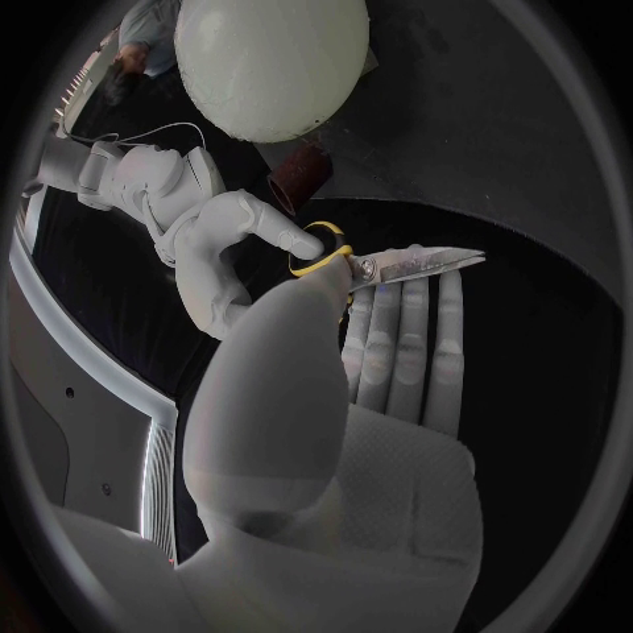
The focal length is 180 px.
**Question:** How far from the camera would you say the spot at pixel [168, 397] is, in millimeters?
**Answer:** Roughly 1217 mm.

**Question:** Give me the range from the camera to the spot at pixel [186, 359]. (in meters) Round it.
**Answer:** Close to 1.19 m.

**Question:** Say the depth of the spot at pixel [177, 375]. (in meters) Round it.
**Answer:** Its depth is about 1.21 m.

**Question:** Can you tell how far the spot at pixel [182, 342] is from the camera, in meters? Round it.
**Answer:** 1.13 m.

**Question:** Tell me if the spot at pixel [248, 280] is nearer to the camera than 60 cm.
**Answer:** nope

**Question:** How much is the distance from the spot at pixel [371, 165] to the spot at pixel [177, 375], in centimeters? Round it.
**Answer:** Around 171 cm.

